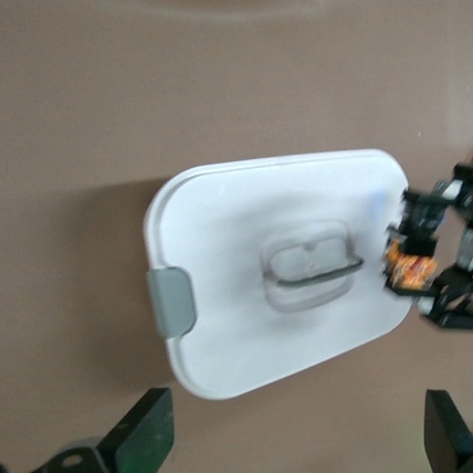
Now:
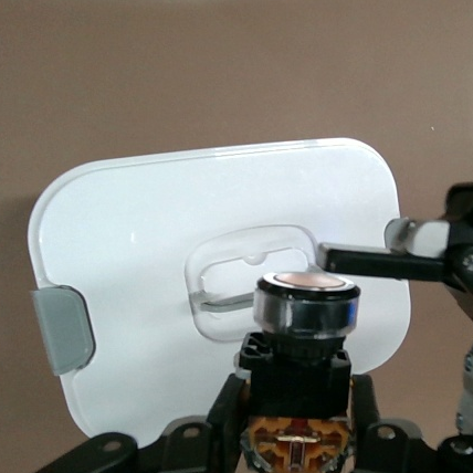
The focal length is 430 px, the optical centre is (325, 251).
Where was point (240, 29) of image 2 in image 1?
[274, 44]
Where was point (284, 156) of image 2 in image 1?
[333, 164]
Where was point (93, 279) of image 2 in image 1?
[198, 261]
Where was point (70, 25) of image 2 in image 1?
[137, 36]
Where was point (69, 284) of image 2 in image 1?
[181, 265]
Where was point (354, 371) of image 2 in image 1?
[373, 335]
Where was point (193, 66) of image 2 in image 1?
[236, 75]
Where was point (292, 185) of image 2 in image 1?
[337, 187]
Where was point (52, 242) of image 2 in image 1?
[169, 232]
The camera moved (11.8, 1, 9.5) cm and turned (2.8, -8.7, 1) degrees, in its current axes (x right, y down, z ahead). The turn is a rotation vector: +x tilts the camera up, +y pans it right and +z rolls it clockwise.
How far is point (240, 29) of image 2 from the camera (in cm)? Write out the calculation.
Match in image 1: (274, 44)
Lens distortion: small
Corrected for the turn = (274, 44) rotated by (-2.8, 8.7, -1) degrees = (337, 71)
Disparity in x = 337 − 240 = 97 px
Pixels from centre = 337 − 325 = 12 px
Depth = (focal length × move right − pixels from centre × move ahead) ÷ disparity = (430 × 11.8 − 12 × 9.5) ÷ 97 = (5074 − 114) ÷ 97 = 4960 ÷ 97 = 51.1 cm
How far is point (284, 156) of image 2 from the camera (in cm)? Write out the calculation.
Match in image 1: (333, 164)
Lens distortion: small
Corrected for the turn = (333, 164) rotated by (-2.8, 8.7, -1) degrees = (397, 184)
Disparity in x = 397 − 284 = 113 px
Pixels from centre = 397 − 325 = 72 px
Depth = (focal length × move right − pixels from centre × move ahead) ÷ disparity = (430 × 11.8 − 72 × 9.5) ÷ 113 = (5074 − 684) ÷ 113 = 4390 ÷ 113 = 38.8 cm
